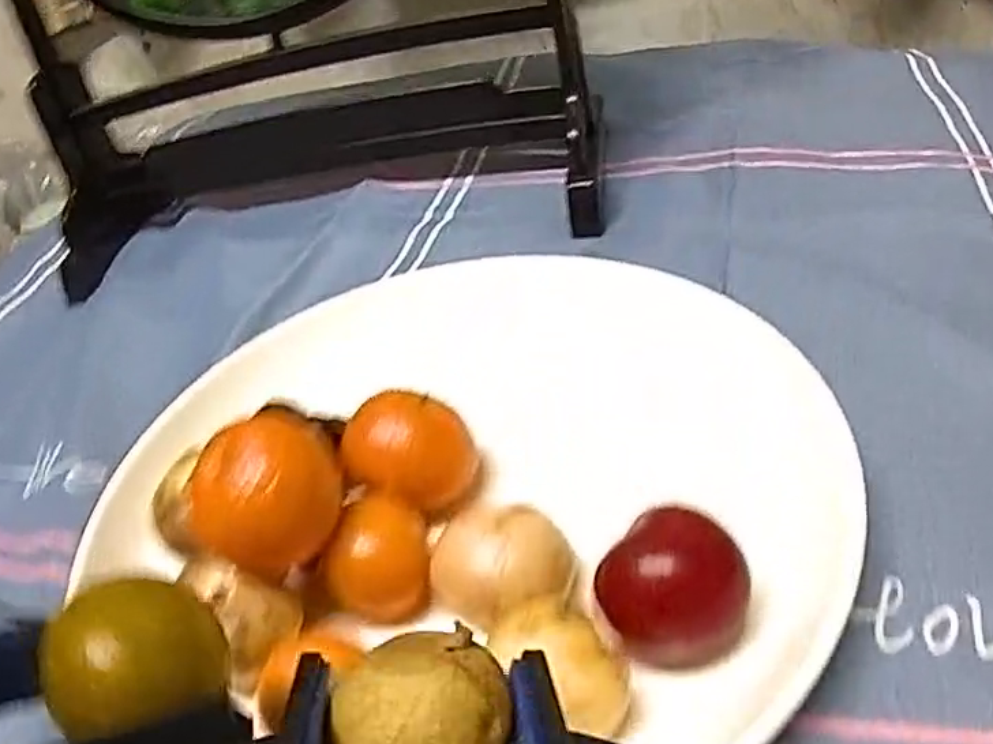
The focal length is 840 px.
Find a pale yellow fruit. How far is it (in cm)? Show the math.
Position in the image: (422, 724)
Edge pixels: (332, 730), (509, 720)
Size in pixels = √((509 − 332)² + (730 − 720)²) = 177 px
Actual size ≈ 2.3 cm
Distance from the camera = focal length × actual size / size in pixels = 840 × 2.3 / 177 = 10.9 cm
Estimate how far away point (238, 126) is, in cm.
50.7
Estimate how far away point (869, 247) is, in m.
0.329
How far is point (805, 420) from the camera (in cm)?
24.3
